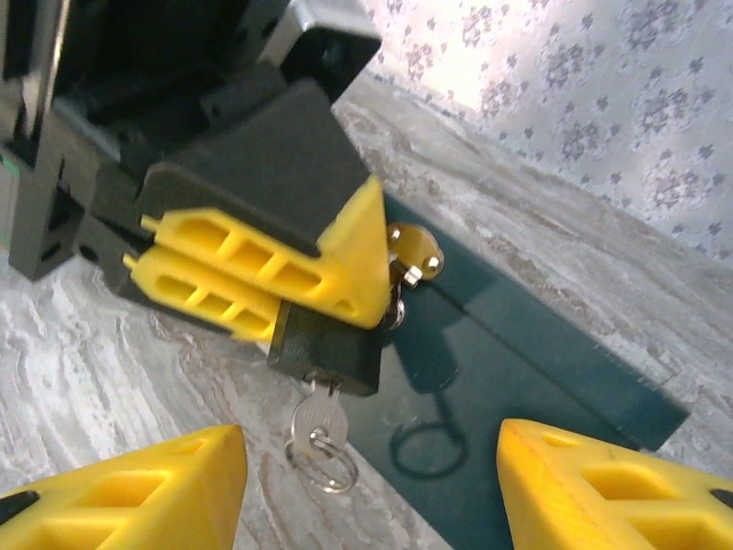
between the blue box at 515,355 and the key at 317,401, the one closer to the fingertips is the key.
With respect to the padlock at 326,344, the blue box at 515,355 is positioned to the right in the frame.
